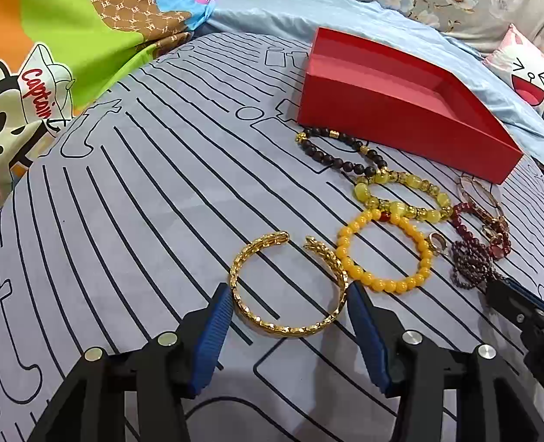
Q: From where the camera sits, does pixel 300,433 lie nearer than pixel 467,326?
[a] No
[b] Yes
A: b
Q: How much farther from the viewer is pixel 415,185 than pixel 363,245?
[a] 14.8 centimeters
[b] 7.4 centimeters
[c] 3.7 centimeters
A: c
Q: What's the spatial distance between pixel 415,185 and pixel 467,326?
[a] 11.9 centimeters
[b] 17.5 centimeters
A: a
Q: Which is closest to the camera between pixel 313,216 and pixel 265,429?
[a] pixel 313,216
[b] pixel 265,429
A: b
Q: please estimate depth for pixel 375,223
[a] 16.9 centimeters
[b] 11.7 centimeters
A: a
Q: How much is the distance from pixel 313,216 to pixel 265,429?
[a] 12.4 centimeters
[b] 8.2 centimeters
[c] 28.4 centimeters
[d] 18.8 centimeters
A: a
